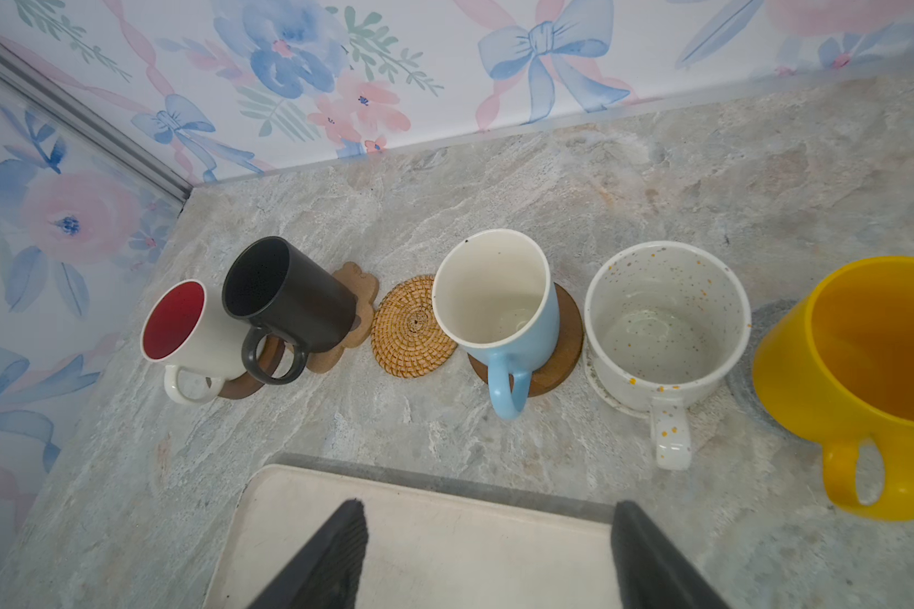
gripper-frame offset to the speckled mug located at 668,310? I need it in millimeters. 150 millimeters right, then 49 millimeters down, then 204 millimeters forward.
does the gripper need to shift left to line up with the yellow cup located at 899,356 No.
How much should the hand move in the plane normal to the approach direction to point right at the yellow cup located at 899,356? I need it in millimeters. 258 millimeters right, then 40 millimeters down.
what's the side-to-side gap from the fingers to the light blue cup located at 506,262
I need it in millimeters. 18 millimeters right.
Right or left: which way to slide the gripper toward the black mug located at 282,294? Left.
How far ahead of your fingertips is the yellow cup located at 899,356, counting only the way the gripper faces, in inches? 5.0 inches.
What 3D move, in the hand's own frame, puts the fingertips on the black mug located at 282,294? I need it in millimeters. 177 millimeters left, then 50 millimeters down, then 241 millimeters forward.
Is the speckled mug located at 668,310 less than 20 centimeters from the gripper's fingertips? No.
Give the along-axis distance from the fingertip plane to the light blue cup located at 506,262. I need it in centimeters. 21.1 centimeters.
